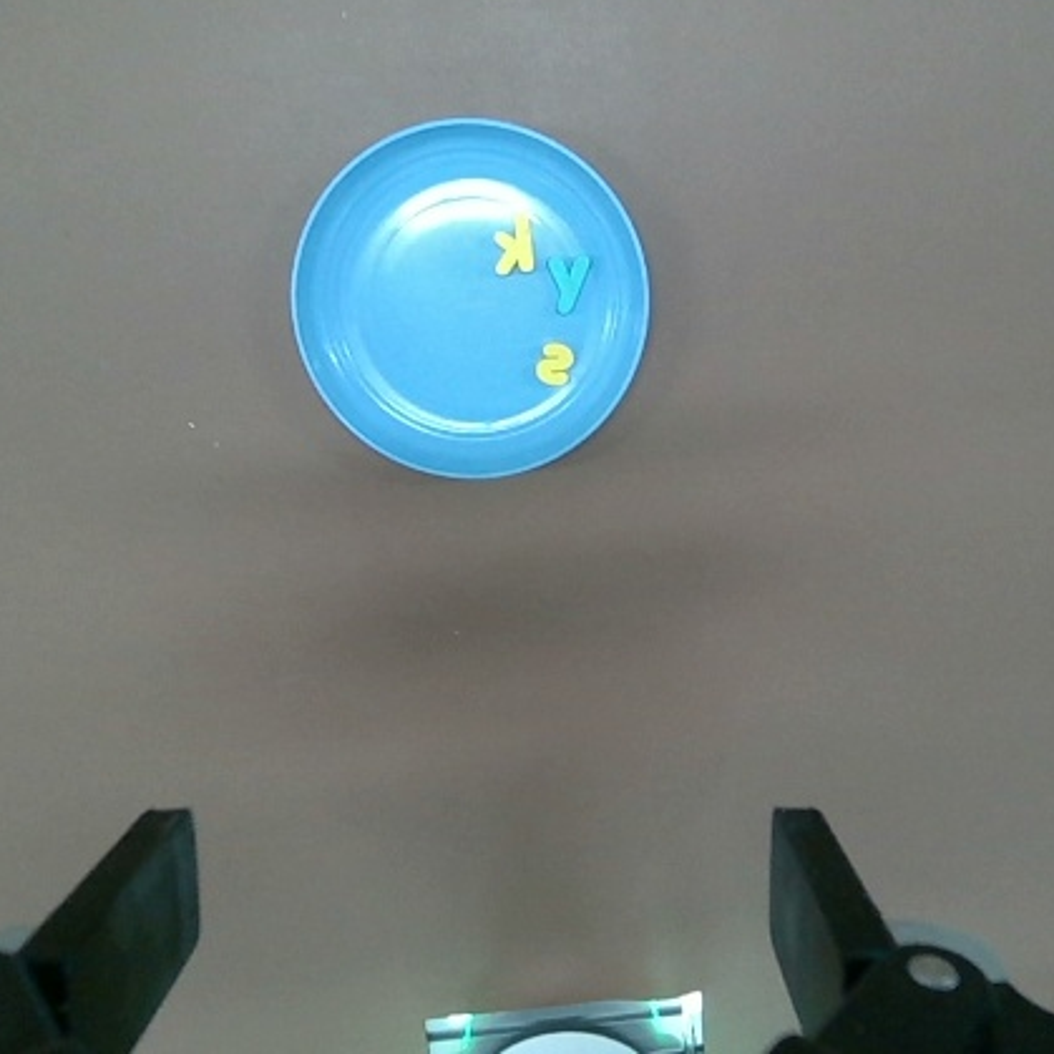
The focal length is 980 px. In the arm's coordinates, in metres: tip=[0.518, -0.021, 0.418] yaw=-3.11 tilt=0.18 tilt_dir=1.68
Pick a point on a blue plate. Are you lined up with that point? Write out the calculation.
Blue plate: at (471, 305)
Going straight down, the gripper lands at: (519, 377)
Offset right in the image: about -0.027 m
Offset up in the image: about 0.042 m
Image right, in the arm's axes = (cos(yaw), sin(yaw)) = (cos(-3.11), sin(-3.11)) = (-1.000, -0.032)
Image up, in the arm's axes = (-sin(yaw), cos(yaw)) = (0.032, -1.000)
Move = offset right * image right + offset up * image up = -0.027 * (-1.000, -0.032) + 0.042 * (0.032, -1.000) = (0.028, -0.041) m
New position = tip + move = (0.518, -0.021) + (0.028, -0.041) = (0.546, -0.062) m
Distance to move = sqrt(0.028^2 + (-0.041)^2) = 0.050 m
Lined up (within 0.02 m)? 0.050 >= 0.02, so no
